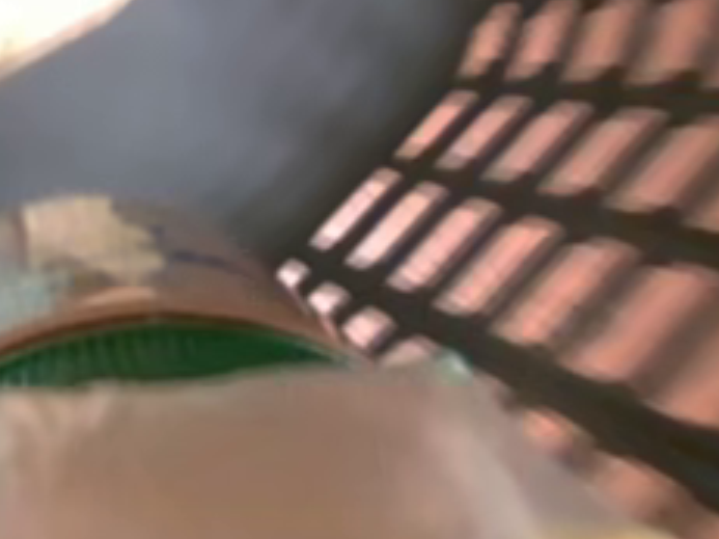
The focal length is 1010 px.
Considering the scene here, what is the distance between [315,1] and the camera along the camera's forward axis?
11.33 inches

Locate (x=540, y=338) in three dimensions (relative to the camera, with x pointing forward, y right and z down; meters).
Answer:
(0.195, 0.032, 0.013)

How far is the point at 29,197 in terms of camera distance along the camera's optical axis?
0.27 meters

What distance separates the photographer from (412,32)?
29.6 centimetres

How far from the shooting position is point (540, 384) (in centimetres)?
18.6

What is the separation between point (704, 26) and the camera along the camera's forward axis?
21.7cm

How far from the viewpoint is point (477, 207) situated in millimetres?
239

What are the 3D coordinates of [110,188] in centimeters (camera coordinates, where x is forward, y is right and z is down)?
(27.5, -7.0, -2.3)

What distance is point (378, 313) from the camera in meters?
0.23

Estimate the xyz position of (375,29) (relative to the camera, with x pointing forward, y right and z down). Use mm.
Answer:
(294, 3, -69)

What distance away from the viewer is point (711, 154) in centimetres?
19.9

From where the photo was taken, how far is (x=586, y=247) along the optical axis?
20.5cm
